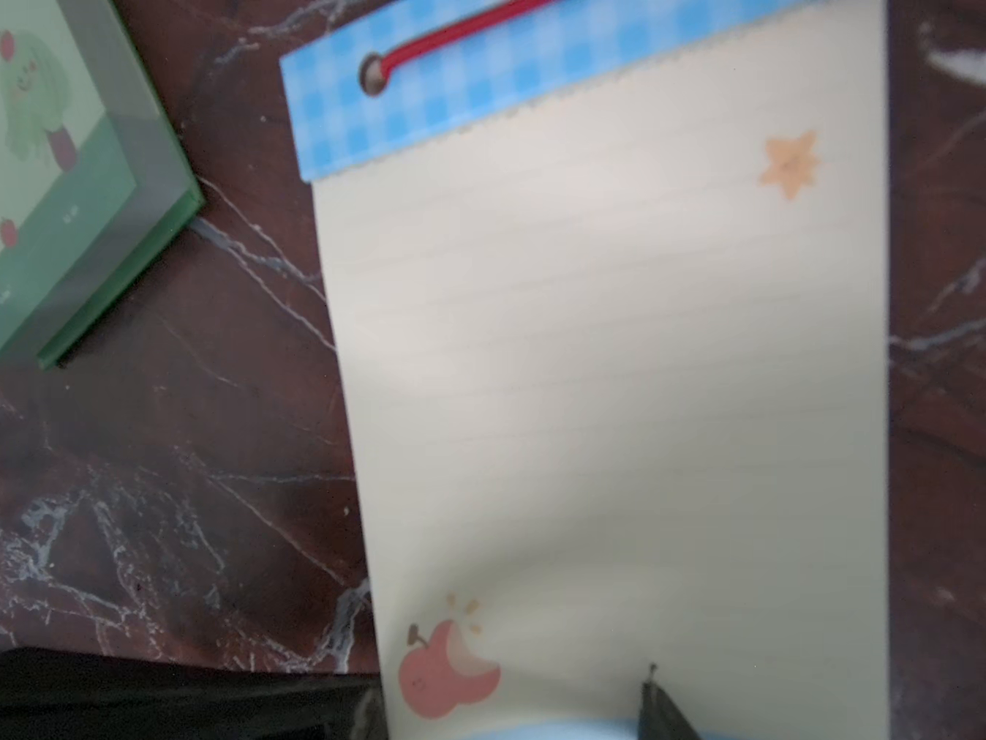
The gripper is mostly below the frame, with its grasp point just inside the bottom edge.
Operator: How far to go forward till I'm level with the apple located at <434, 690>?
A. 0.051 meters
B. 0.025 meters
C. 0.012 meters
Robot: C
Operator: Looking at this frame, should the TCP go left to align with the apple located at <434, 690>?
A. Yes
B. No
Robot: A
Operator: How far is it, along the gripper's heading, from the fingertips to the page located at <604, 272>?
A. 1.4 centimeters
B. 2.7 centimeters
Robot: B
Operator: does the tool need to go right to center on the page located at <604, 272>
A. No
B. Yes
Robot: B
